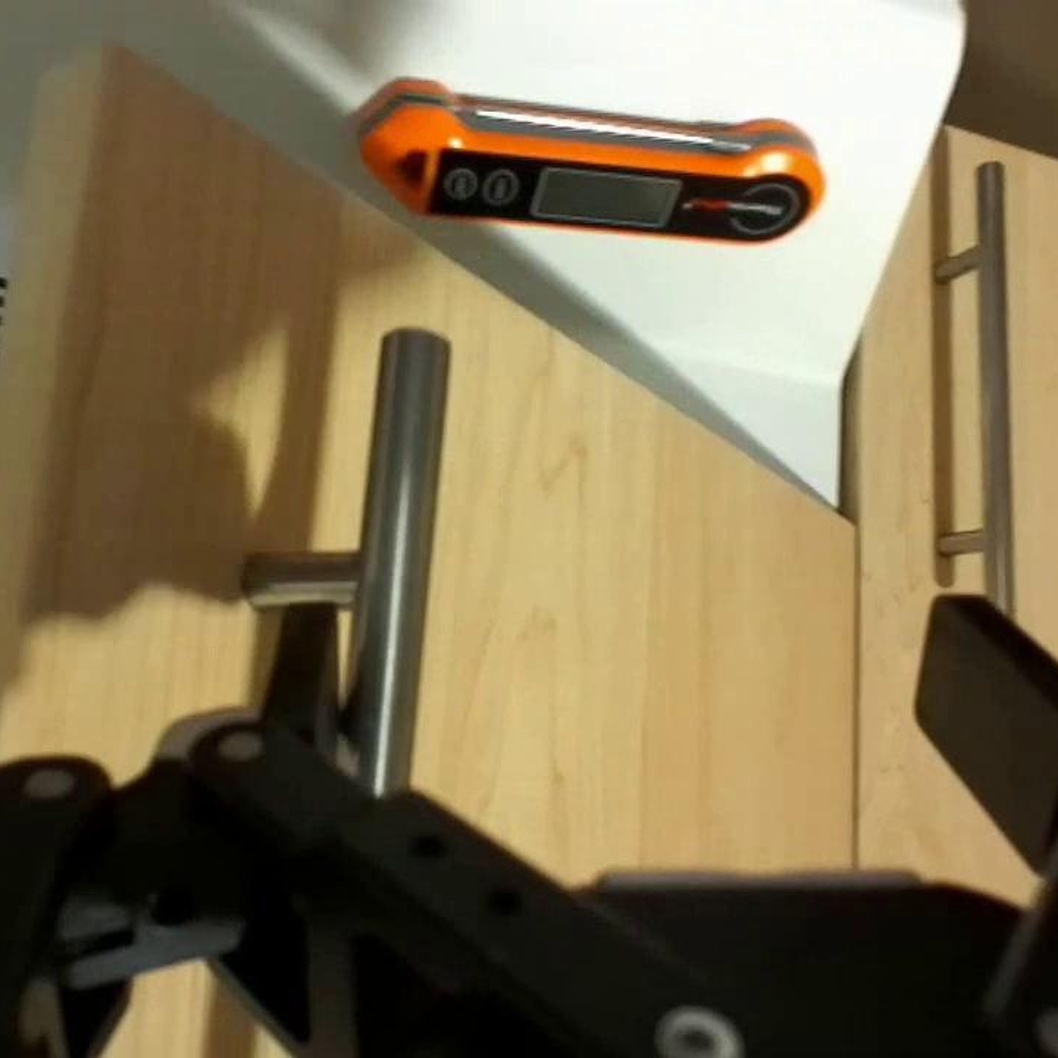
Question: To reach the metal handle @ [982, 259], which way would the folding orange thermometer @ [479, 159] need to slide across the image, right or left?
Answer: Right

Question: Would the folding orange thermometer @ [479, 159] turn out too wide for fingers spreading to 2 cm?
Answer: Yes

